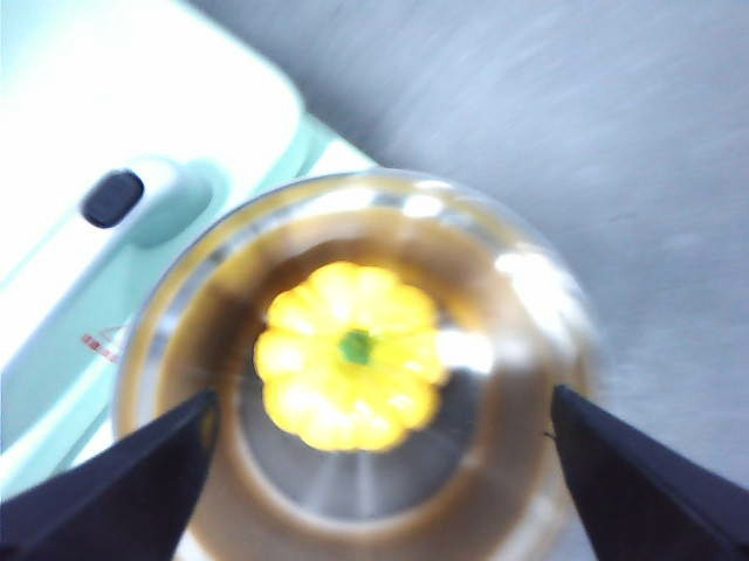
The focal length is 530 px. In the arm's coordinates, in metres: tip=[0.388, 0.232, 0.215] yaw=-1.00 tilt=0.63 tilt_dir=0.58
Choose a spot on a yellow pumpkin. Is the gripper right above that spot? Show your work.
Yellow pumpkin: at (349, 354)
Going straight down, the gripper lands at: (385, 409)
Gap right in the image ≈ -0.014 m
Gap up in the image ≈ 0.019 m
Image right, in the arm's axes = (cos(yaw), sin(yaw)) = (cos(-1.00), sin(-1.00)) = (0.540, -0.841)
Image up, in the arm's axes = (-sin(yaw), cos(yaw)) = (0.841, 0.540)
Move = gap right × image right + gap up × image up = -0.014 × (0.540, -0.841) + 0.019 × (0.841, 0.540) = (0.008, 0.022) m
Goal = tip + move = (0.388, 0.232) + (0.008, 0.022) = (0.396, 0.254) m
Length of the move = √(0.008² + 0.022²) = 0.023 m
Lined up (within 0.02 m)? 0.023 ≥ 0.02, so no
